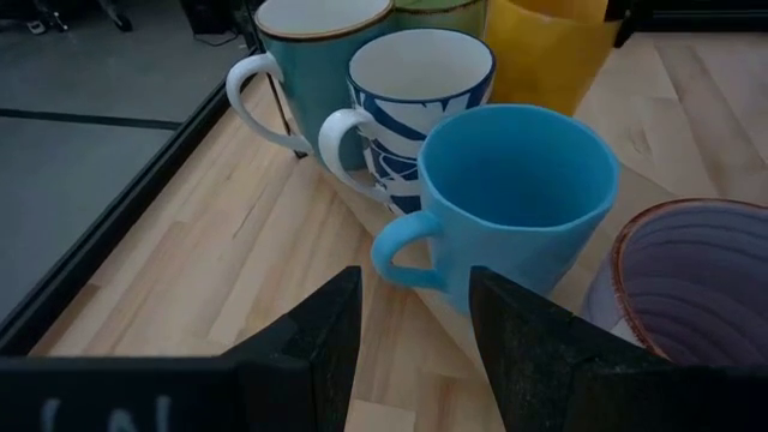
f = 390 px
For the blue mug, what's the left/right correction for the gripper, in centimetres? Should be 6.5 centimetres to the right.
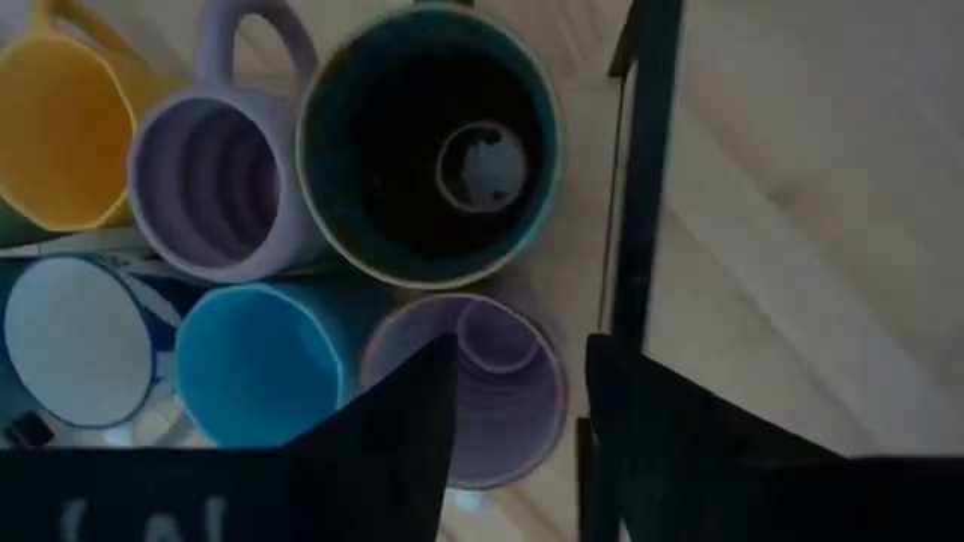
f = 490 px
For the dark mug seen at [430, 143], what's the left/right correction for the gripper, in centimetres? Should be 4.2 centimetres to the left.
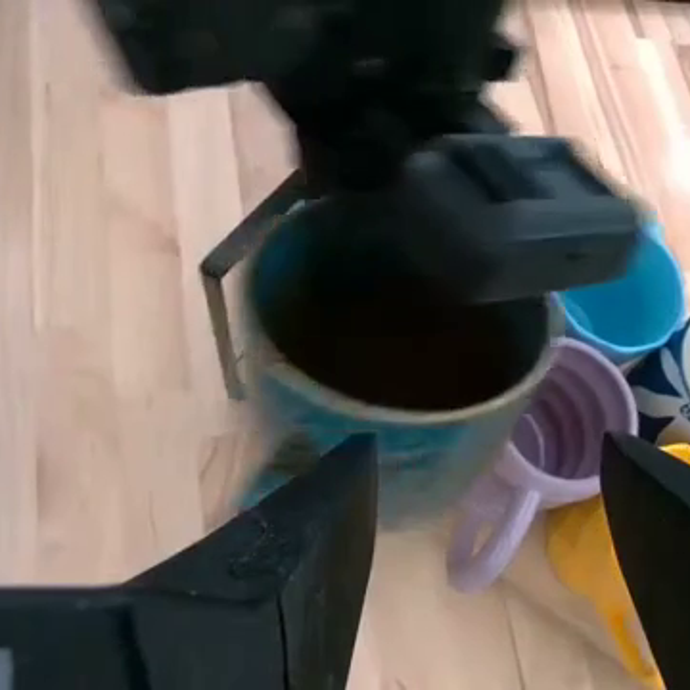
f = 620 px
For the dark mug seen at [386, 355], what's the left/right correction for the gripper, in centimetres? Should be 3.1 centimetres to the left.
